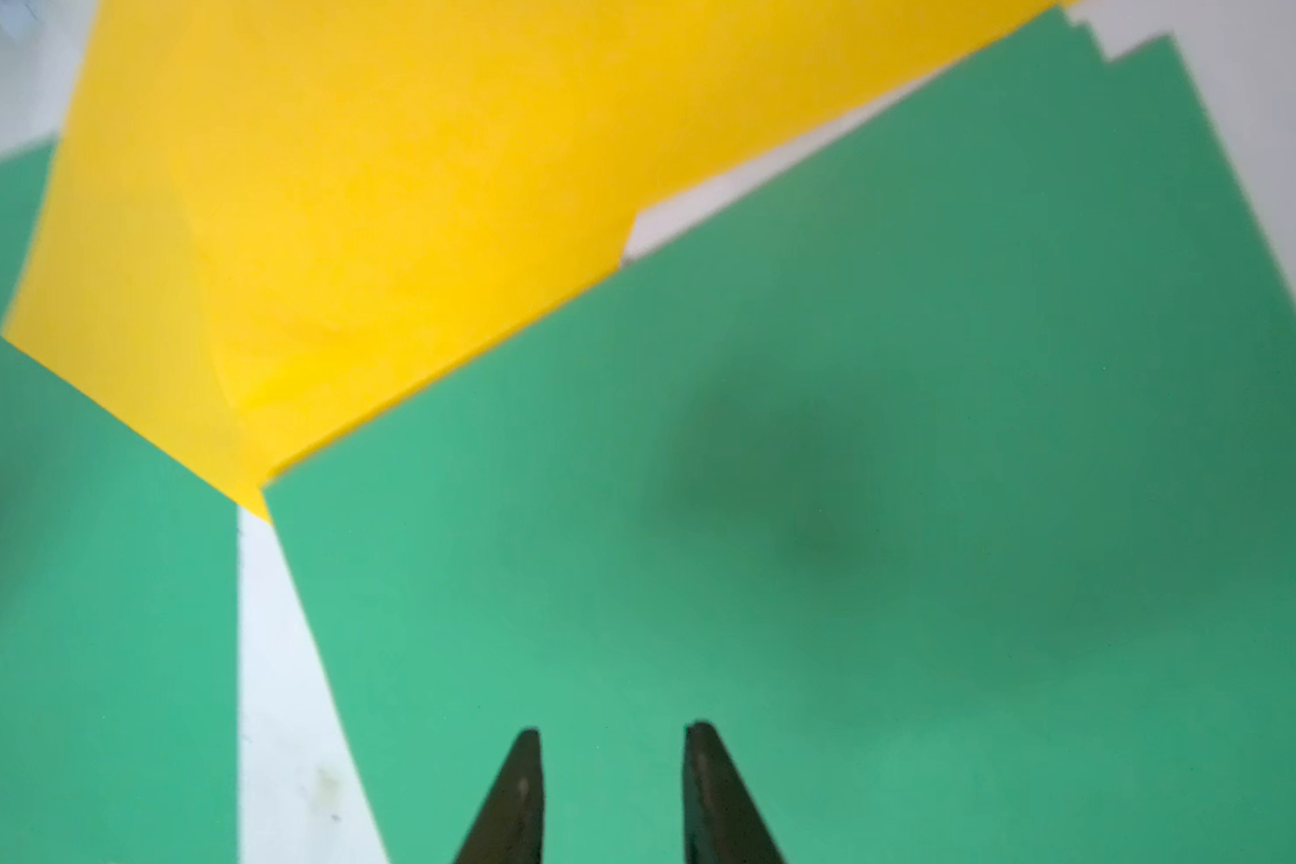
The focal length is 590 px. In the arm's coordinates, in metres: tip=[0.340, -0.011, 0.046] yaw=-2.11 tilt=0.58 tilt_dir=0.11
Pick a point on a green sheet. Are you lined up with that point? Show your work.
Green sheet: pixel (922, 490)
Going straight down, the gripper lands at: (682, 653)
Error right in the picture ≈ 0.048 m
Error up in the picture ≈ 0.036 m
Picture right, in the arm's axes = (cos(yaw), sin(yaw)) = (cos(-2.11), sin(-2.11)) = (-0.513, -0.858)
Picture up, in the arm's axes = (-sin(yaw), cos(yaw)) = (0.858, -0.513)
Move = error right × picture right + error up × picture up = 0.048 × (-0.513, -0.858) + 0.036 × (0.858, -0.513) = (0.006, -0.060) m
Target = tip + move = (0.340, -0.011) + (0.006, -0.060) = (0.346, -0.071) m
Distance to move = √(0.006² + (-0.060)²) = 0.060 m
Lined up (within 0.02 m)? 0.060 ≥ 0.02, so no
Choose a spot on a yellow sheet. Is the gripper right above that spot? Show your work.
Yellow sheet: pixel (405, 76)
Going straight down, the gripper lands at: (682, 653)
Error right in the picture ≈ -0.075 m
Error up in the picture ≈ 0.133 m
Picture right, in the arm's axes = (cos(yaw), sin(yaw)) = (cos(-2.11), sin(-2.11)) = (-0.513, -0.858)
Picture up, in the arm's axes = (-sin(yaw), cos(yaw)) = (0.858, -0.513)
Move = error right × picture right + error up × picture up = -0.075 × (-0.513, -0.858) + 0.133 × (0.858, -0.513) = (0.153, -0.004) m
Target = tip + move = (0.340, -0.011) + (0.153, -0.004) = (0.493, -0.015) m
Distance to move = √(0.153² + (-0.004)²) = 0.153 m
Lined up (within 0.02 m)? 0.153 ≥ 0.02, so no
